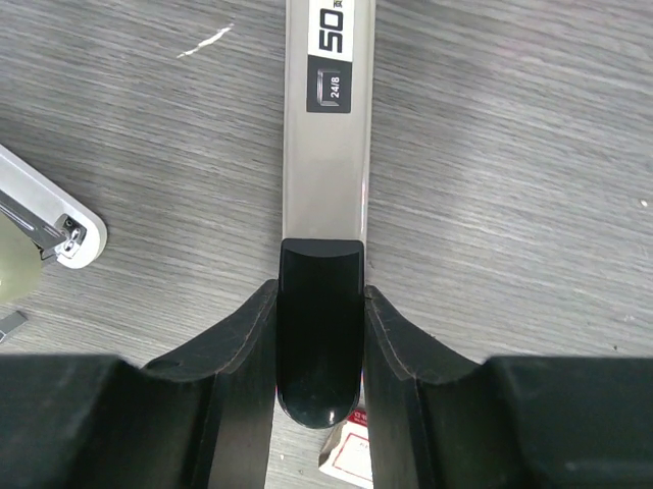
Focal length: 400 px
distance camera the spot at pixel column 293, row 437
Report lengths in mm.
221 millimetres, roughly.
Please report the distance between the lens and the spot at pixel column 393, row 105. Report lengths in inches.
Around 6.2 inches.
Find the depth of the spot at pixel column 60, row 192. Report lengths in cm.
Somewhere near 17.8 centimetres.
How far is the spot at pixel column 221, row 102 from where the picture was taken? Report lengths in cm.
16.2 centimetres from the camera.
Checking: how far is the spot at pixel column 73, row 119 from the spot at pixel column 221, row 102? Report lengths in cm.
Straight line: 6.7 centimetres.
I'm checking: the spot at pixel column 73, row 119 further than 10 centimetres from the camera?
Yes.
